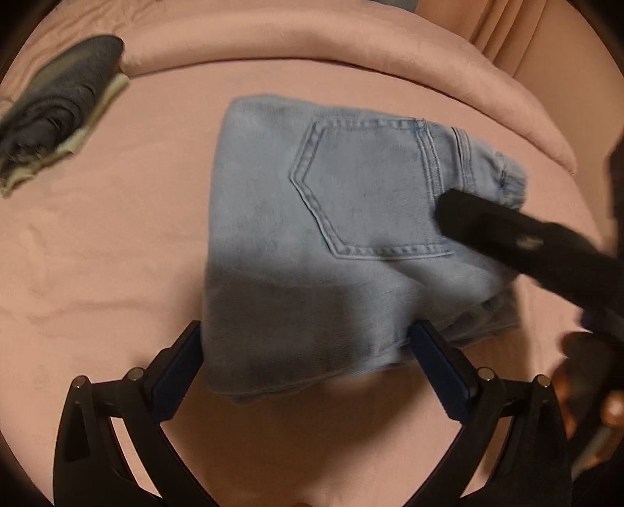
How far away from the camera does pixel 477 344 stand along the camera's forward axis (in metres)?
0.129

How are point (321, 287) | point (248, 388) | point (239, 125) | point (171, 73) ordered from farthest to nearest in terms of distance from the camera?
point (171, 73) > point (239, 125) > point (321, 287) > point (248, 388)

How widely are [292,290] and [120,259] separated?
0.371ft

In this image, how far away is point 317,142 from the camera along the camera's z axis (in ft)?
0.439

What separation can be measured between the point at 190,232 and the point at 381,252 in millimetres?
108

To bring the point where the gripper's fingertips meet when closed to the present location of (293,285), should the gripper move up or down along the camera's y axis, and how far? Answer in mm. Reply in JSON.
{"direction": "up", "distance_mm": 23}

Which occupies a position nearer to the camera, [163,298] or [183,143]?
[163,298]

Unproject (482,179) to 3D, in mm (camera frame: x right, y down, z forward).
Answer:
(117, -52, 128)

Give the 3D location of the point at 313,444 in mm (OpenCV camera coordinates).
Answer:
(1, 95, 94)

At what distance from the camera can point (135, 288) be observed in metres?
0.110

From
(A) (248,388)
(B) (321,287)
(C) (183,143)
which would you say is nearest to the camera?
(A) (248,388)

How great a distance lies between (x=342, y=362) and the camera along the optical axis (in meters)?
0.087

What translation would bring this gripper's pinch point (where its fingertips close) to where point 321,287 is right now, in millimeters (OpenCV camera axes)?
(4, -22, -33)

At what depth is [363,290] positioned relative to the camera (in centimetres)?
9.9

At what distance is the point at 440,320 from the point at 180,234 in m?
0.151

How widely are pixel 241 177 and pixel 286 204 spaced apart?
0.090 ft

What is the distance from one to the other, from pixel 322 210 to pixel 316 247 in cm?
2.2

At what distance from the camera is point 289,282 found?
9.6cm

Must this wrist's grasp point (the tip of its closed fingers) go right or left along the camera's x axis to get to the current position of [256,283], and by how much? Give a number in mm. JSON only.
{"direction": "left", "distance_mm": 22}

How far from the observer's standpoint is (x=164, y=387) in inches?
2.36

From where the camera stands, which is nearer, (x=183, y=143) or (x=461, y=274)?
(x=461, y=274)

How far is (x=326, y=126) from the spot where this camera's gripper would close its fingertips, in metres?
0.116

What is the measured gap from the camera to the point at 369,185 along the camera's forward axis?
132mm

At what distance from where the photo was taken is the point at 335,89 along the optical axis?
0.226 metres

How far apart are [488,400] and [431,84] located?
0.428 meters

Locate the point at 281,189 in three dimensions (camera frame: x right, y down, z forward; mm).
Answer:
(-15, -34, 120)
